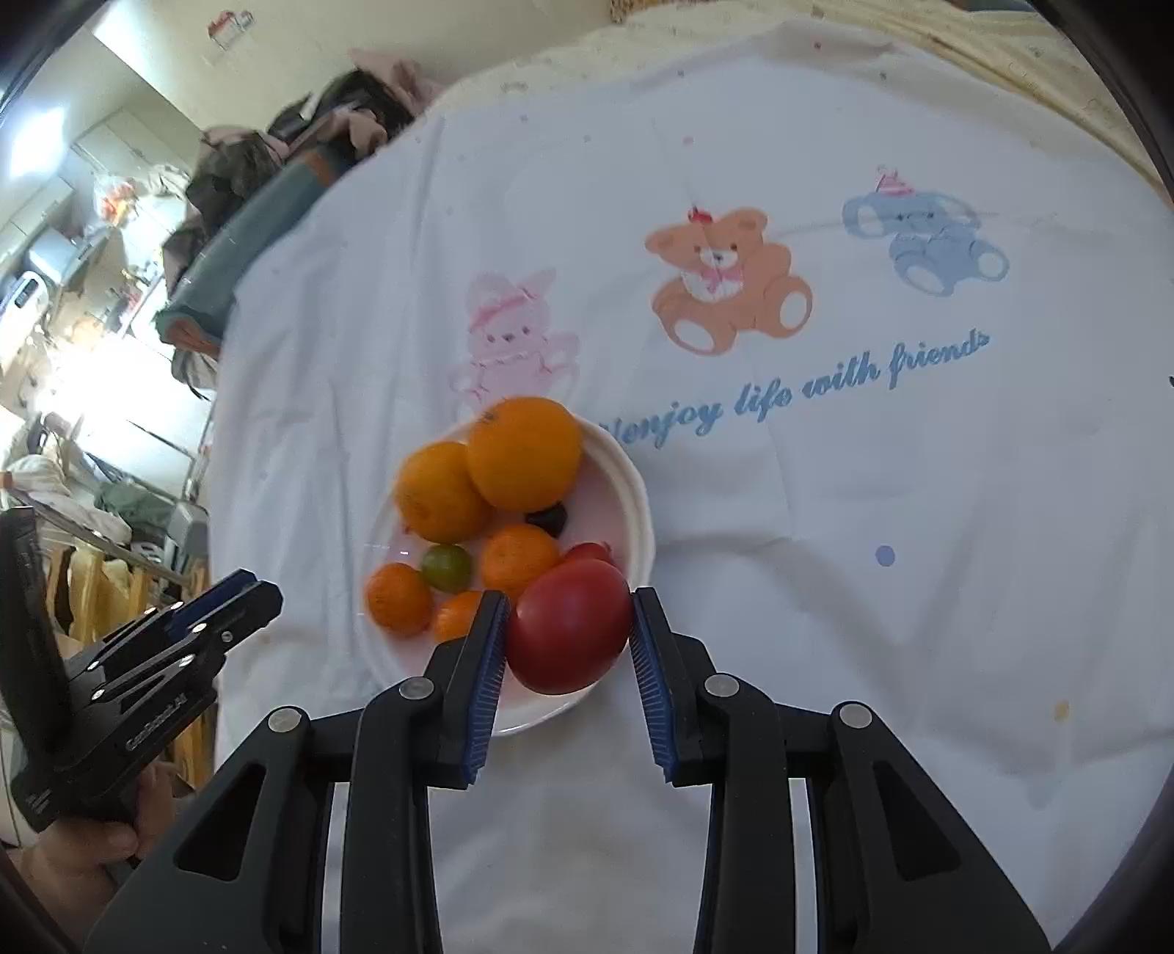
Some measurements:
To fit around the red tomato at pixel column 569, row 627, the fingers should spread 2.8 centimeters.
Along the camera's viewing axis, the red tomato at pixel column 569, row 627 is 10.1 centimeters out.
